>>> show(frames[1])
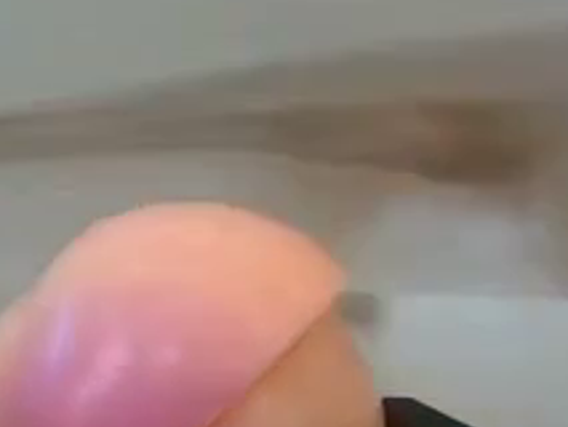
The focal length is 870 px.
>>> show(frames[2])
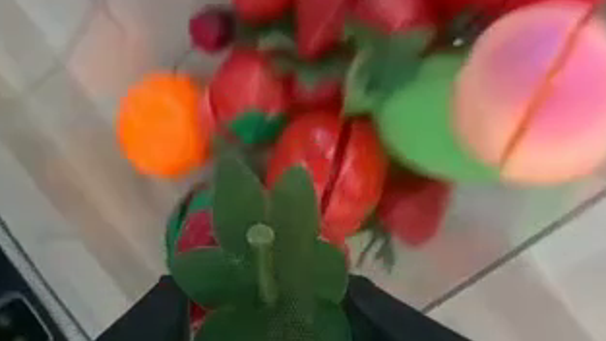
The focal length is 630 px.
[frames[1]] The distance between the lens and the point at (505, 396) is 21.1 cm.
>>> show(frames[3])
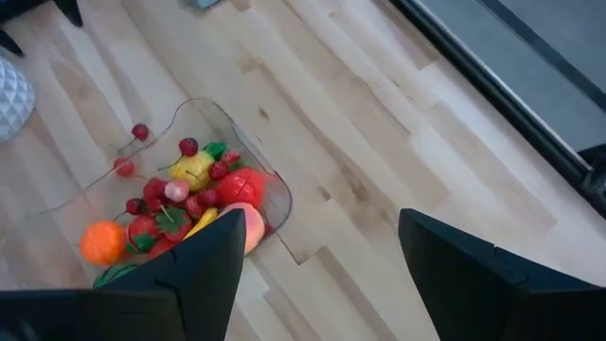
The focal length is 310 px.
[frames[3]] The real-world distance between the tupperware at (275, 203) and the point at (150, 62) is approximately 28.9 cm.
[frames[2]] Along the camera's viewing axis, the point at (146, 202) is 35.6 cm out.
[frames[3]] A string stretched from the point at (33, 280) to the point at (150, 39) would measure 36.7 cm.
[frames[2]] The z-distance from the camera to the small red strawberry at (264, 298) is 10.2 cm.
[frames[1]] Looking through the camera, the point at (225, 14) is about 20.3 cm away.
